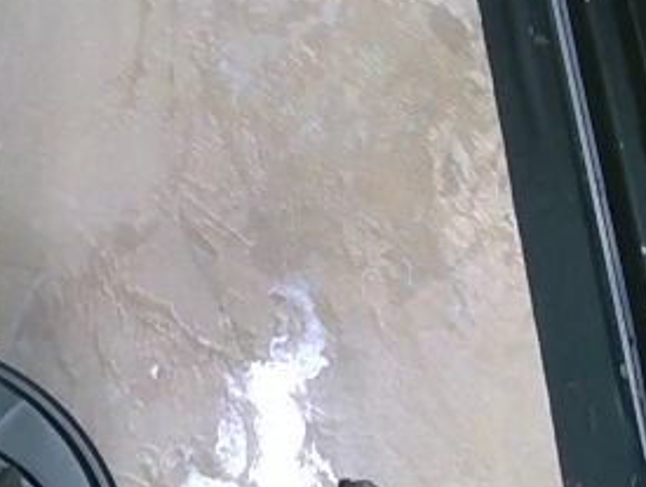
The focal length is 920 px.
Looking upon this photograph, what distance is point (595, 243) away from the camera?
0.325 m

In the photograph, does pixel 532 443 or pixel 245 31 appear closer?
pixel 532 443

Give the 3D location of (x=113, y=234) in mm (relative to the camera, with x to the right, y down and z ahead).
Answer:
(-64, -3, 277)

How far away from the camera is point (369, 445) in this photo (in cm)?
27.4

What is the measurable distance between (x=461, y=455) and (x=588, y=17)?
173 mm

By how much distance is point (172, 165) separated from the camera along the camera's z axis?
0.291 meters

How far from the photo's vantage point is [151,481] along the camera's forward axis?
0.252 m

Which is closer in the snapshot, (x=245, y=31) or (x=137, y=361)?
(x=137, y=361)

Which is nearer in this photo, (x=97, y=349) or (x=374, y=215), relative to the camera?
(x=97, y=349)

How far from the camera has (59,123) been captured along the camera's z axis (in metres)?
0.286

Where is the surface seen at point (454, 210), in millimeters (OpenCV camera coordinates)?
(43, -10, 313)

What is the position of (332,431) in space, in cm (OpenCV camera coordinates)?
(0.3, 5.7, 27.3)

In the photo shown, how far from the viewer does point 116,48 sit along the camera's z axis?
0.990ft

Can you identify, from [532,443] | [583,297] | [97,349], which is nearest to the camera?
[97,349]

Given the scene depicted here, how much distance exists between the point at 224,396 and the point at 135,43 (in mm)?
121

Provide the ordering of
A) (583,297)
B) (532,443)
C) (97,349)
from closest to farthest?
1. (97,349)
2. (532,443)
3. (583,297)

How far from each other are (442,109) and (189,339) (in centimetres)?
12.3

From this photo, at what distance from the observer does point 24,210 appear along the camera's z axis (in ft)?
0.893

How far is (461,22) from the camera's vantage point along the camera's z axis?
344 mm

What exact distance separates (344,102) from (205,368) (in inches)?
4.13

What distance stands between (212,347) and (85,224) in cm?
5.4

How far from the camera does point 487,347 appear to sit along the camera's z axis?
29.8 cm

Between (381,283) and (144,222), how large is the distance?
77 millimetres
